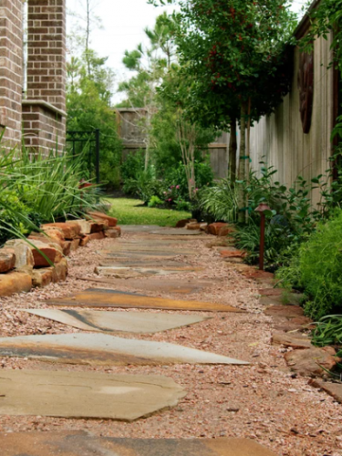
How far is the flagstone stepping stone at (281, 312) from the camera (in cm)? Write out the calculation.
Edge pixels: (264, 310), (303, 312)
Real span: about 22.8 cm
Span in pixels = sqrt((303 - 264)^2 + (312 - 310)^2) = 39 px
Focal length: about 620 px
Distance = focal length * real span / span in pixels = 620 * 22.8 / 39 = 362.5 cm
